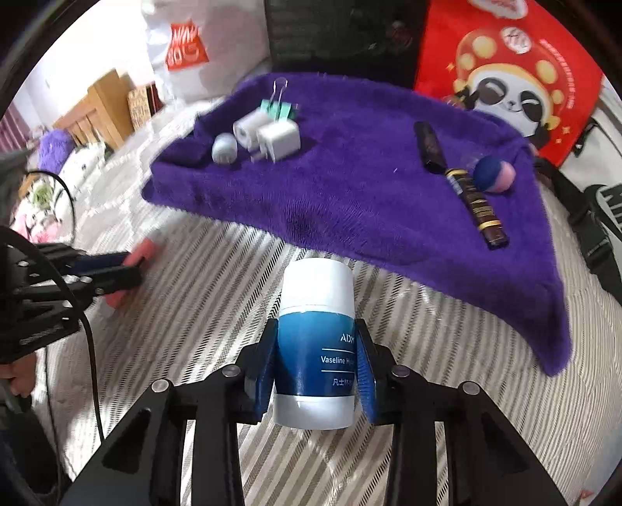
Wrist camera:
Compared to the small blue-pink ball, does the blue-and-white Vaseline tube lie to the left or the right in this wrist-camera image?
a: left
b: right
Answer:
a
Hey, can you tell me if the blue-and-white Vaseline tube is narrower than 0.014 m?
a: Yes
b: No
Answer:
b
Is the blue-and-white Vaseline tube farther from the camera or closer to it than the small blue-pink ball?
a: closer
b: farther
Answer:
a
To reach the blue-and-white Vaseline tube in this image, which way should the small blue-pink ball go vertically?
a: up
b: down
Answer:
b
